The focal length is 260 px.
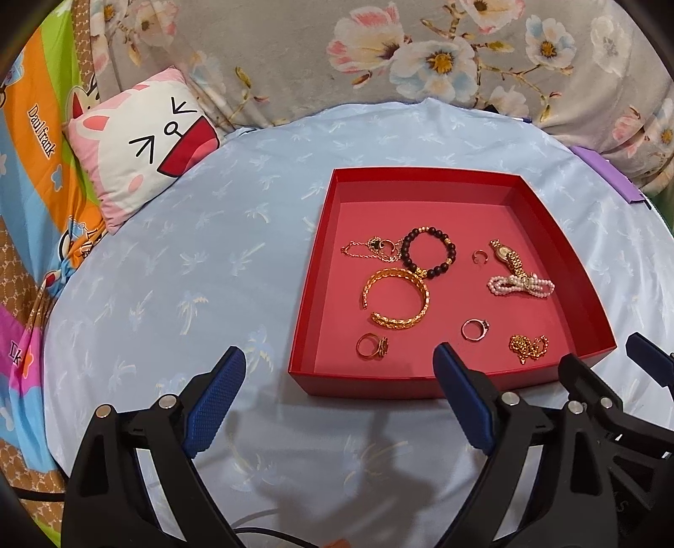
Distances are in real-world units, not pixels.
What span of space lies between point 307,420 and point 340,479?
0.049 m

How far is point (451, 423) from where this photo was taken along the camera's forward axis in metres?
0.146

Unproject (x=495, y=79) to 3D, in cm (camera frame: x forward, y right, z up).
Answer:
(42.1, 39.8, 48.9)

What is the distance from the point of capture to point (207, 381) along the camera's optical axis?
80 millimetres

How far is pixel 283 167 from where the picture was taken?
0.424 meters

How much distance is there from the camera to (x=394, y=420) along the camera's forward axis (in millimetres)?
156

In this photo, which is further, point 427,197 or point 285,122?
point 285,122

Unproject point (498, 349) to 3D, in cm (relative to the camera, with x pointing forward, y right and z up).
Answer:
(17.4, 13.0, -6.1)

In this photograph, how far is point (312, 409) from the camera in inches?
6.63

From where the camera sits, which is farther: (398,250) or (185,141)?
(185,141)

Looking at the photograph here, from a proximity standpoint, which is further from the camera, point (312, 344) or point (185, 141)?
point (185, 141)

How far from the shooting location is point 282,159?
44.5 cm

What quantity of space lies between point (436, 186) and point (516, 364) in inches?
8.89

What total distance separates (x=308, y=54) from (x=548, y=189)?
1.876 feet

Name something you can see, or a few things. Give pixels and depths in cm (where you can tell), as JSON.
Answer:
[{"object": "colourful printed sheet", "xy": [34, 148]}, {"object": "black bead bracelet", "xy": [430, 253]}, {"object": "gold bangle", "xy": [396, 299]}, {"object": "thin chain", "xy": [367, 249]}, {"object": "cat-face pillow", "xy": [139, 143], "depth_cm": 38.3}, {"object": "light blue cloth", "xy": [190, 274], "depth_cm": 27.8}]

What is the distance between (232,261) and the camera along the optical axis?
11.09 inches

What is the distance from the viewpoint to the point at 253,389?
0.182 metres

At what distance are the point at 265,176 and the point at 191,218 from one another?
0.476 feet
